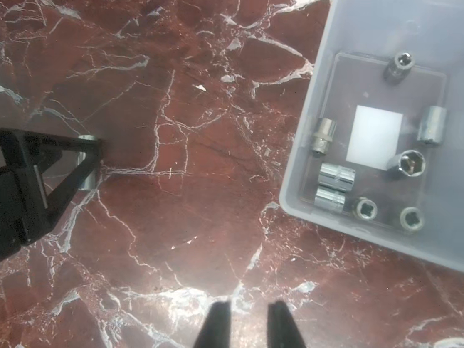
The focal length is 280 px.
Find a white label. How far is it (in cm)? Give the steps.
Position in the image: (374, 139)
Edge pixels: (368, 166), (380, 109)
Size in pixels = √((380 - 368)² + (166 - 109)²) = 58 px
Physical size ≈ 4.5 cm
Distance = focal length · physical size / size in pixels = 280 · 4.5 / 58 = 21.7 cm
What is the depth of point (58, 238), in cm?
26.6
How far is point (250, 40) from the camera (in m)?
0.264
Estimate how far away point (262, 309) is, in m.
0.224
